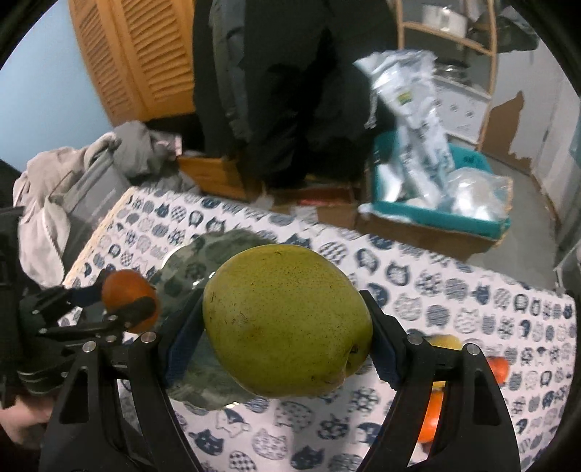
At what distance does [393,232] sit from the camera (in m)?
0.436

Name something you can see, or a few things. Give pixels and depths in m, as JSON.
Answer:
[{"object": "large yellow-green pear", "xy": [286, 330], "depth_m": 0.065}]

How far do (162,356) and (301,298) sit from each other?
0.052 metres

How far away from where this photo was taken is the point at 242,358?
0.067 metres

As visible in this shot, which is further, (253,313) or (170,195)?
(170,195)

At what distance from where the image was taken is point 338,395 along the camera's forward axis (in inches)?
7.79

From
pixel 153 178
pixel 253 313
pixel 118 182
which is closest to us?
pixel 253 313

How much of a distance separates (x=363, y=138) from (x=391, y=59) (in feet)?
0.702

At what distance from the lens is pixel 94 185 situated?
43.7 cm

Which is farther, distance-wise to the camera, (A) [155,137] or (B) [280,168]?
(A) [155,137]

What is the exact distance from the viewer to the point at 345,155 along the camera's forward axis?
547 mm

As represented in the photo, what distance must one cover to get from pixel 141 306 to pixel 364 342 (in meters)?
0.162

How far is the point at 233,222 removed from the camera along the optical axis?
1.236 ft

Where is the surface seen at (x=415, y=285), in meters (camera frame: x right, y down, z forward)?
(0.186, 0.070, 0.264)

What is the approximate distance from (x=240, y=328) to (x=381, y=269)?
262 mm

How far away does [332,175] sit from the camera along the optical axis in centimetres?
68.6

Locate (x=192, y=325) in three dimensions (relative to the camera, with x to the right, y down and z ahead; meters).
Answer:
(-0.036, 0.037, 0.080)

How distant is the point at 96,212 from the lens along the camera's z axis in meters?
0.456
